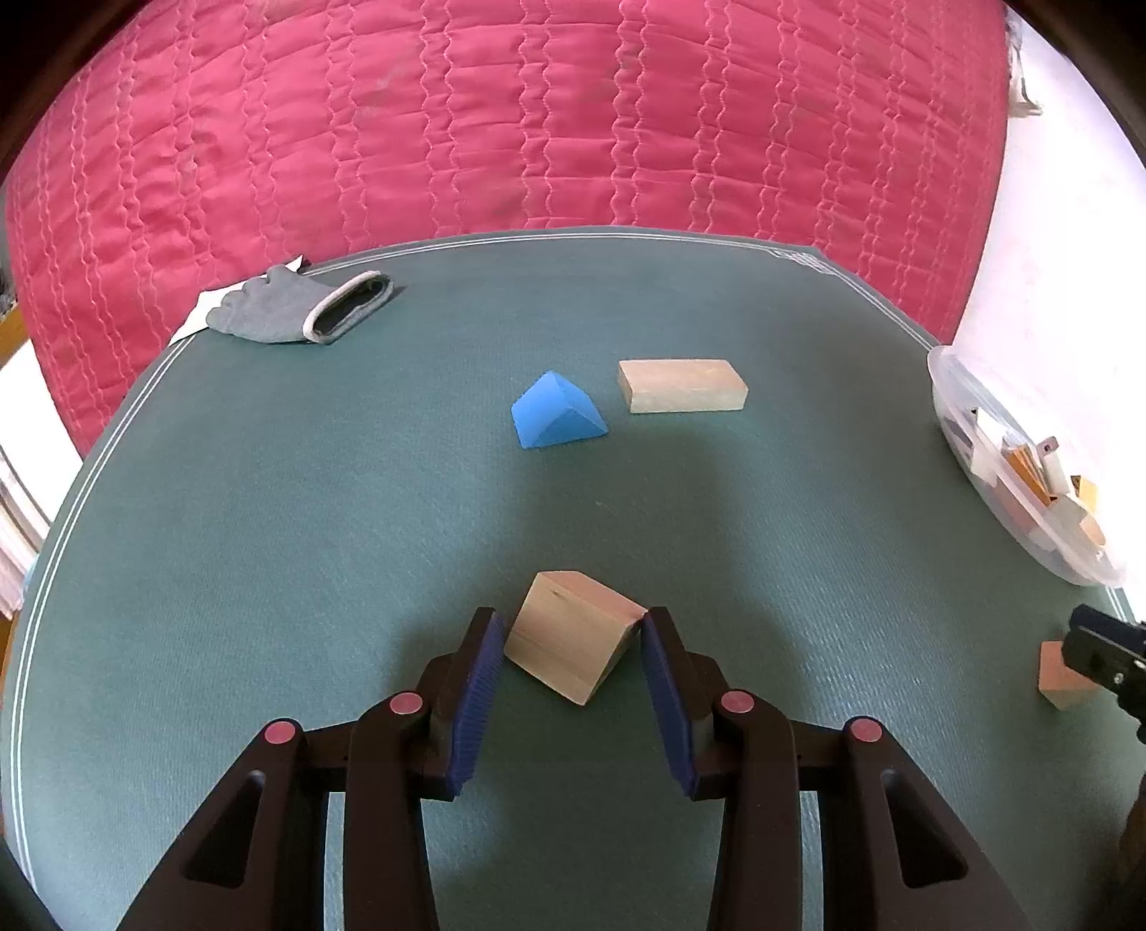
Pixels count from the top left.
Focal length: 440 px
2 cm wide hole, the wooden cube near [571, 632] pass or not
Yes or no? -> no
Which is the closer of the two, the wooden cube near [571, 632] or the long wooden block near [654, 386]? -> the wooden cube
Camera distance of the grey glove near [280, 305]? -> 26.5 cm
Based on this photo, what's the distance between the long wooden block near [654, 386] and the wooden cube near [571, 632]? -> 12.7 cm
